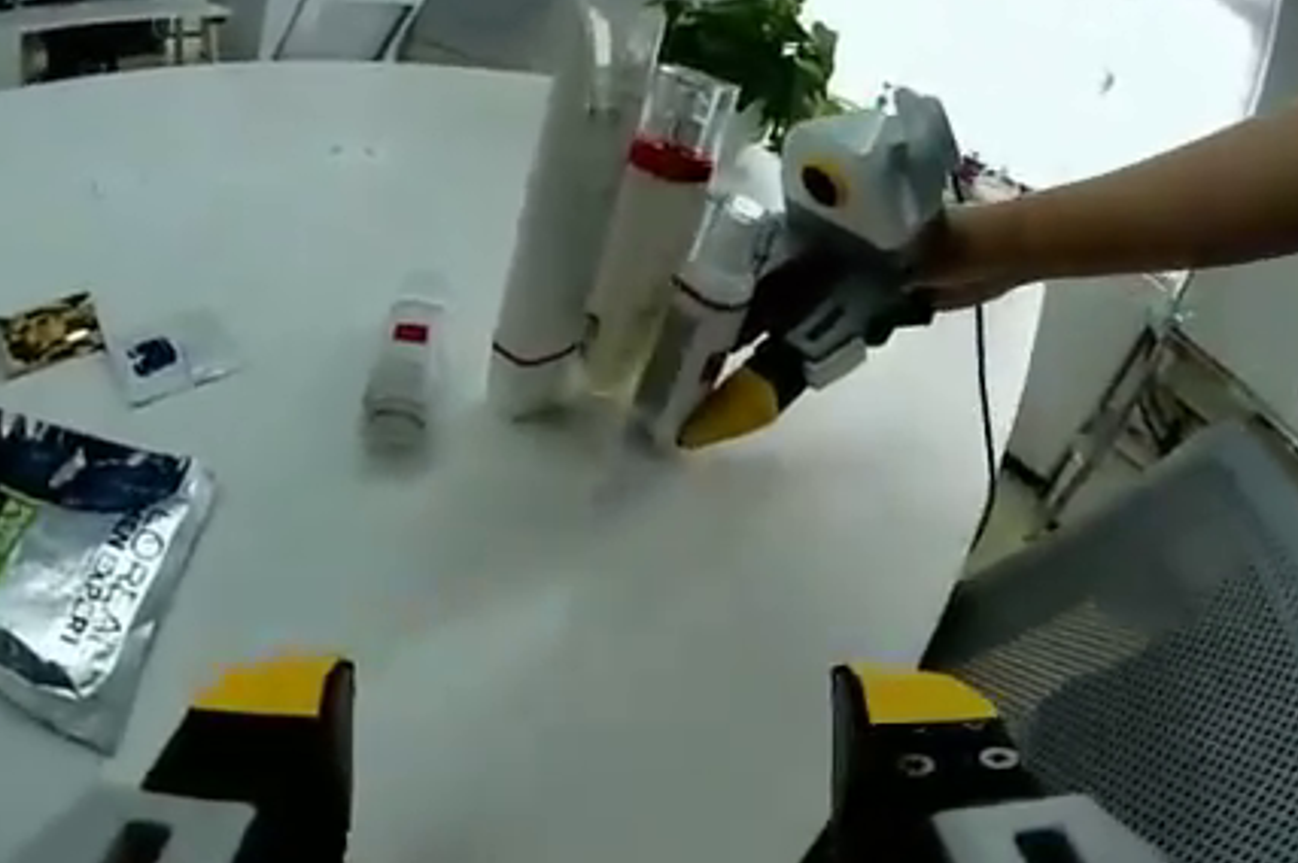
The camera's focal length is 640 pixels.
I'm curious how wide the white squeeze tube @ 606,50 is. Measure in centimeters. No need to be exact.
=> Roughly 3 centimetres.
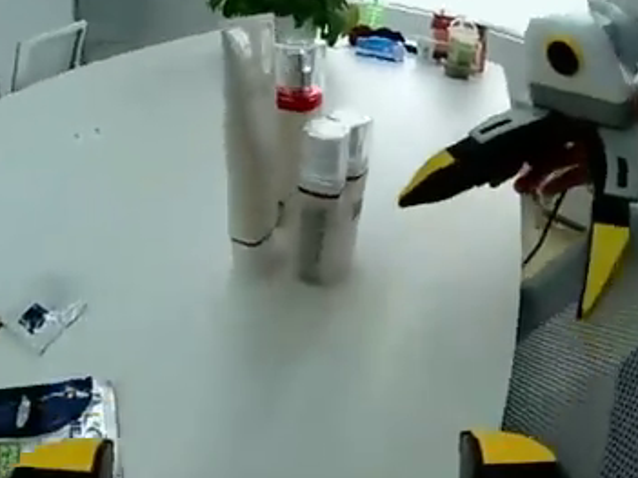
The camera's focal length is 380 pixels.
I'm curious how wide the small bottle @ 326,137 is. Measure in centimeters. No need to be exact.
=> Roughly 3 centimetres.
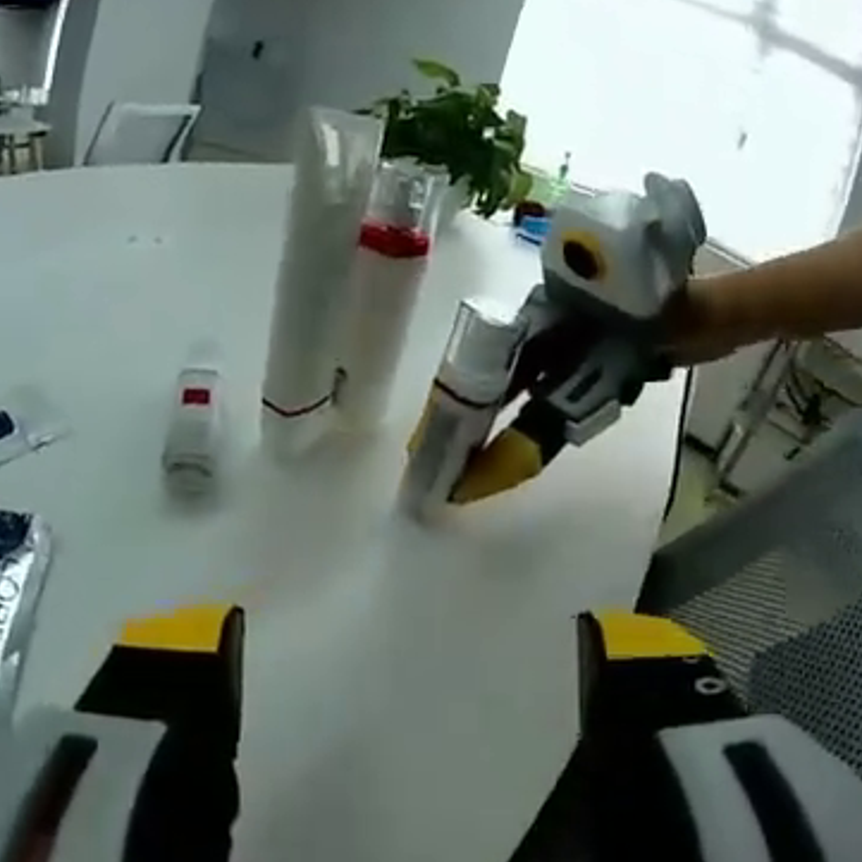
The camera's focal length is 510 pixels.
I'm curious how wide the small white bottle @ 485,340 is. Measure in centimeters. No need to be exact.
=> Roughly 3 centimetres.
